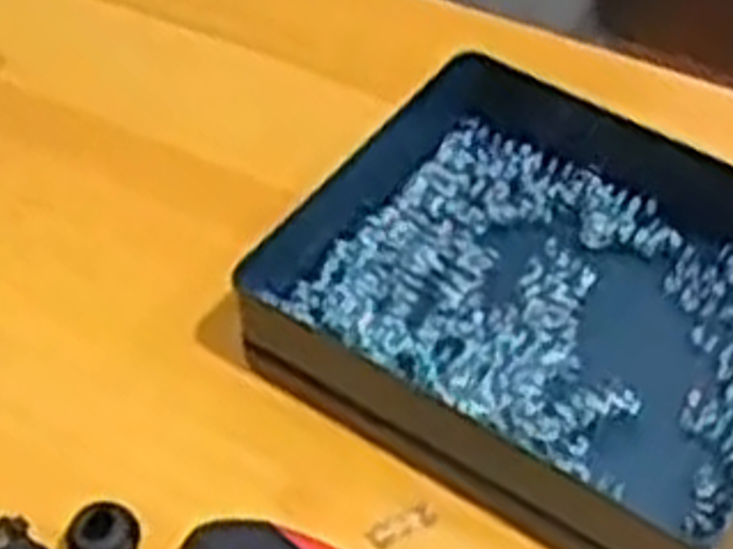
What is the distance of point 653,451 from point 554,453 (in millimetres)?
25

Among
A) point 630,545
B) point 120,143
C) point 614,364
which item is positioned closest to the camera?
point 630,545

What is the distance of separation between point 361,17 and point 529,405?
6.75 inches

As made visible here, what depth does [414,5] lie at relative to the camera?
52.3cm

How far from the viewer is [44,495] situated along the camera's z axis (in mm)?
423

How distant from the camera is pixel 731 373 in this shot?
413mm

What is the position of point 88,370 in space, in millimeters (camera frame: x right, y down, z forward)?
(-76, 27, 447)

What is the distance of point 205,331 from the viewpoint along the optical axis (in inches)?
17.69

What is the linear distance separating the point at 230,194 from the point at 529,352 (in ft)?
0.367

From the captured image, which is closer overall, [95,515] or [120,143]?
[95,515]

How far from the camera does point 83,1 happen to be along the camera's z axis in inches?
21.66

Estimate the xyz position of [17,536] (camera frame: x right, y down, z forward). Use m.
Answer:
(-0.087, 0.066, 0.407)

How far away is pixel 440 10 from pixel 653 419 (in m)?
0.173

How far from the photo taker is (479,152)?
472 millimetres

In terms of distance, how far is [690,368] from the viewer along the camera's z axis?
41.6 centimetres

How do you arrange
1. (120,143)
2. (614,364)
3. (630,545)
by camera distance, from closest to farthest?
(630,545), (614,364), (120,143)

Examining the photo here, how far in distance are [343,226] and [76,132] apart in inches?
4.08

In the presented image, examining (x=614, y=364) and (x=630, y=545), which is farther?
(x=614, y=364)

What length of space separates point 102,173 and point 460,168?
11.1 centimetres

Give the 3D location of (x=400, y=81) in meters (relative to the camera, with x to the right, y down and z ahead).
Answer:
(0.011, -0.060, 0.503)

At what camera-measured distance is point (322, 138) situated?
0.495 meters

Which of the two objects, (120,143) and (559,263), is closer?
(559,263)

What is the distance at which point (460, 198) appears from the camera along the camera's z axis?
1.515ft
